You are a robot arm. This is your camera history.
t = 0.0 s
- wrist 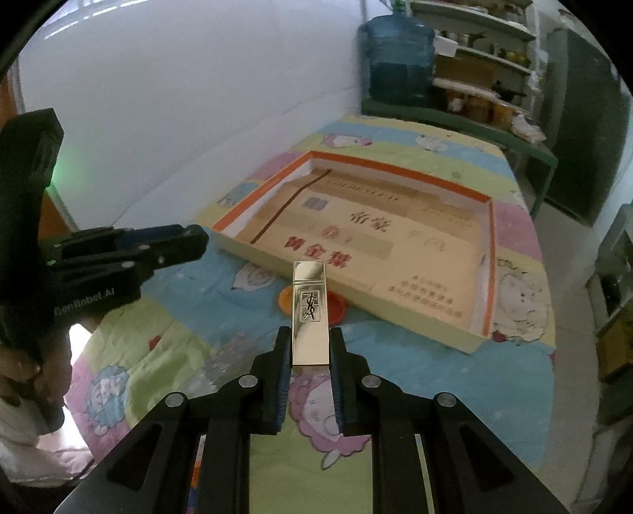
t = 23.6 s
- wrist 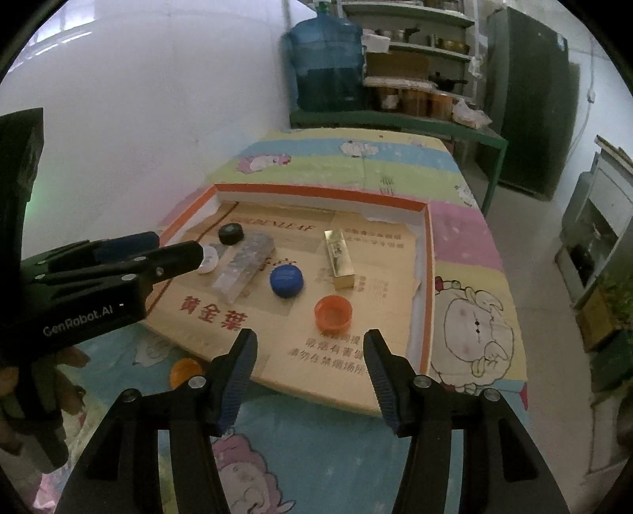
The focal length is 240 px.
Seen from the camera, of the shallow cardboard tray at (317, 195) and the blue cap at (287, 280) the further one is the shallow cardboard tray.
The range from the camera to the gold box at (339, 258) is 21.9 cm.
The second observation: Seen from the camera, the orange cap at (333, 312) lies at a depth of 19.4 cm.
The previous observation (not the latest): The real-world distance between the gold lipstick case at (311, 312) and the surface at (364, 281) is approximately 12.5 cm.
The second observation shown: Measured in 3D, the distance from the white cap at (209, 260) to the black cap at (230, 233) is 4.0 cm.
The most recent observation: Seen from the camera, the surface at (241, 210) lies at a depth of 33.0 cm.
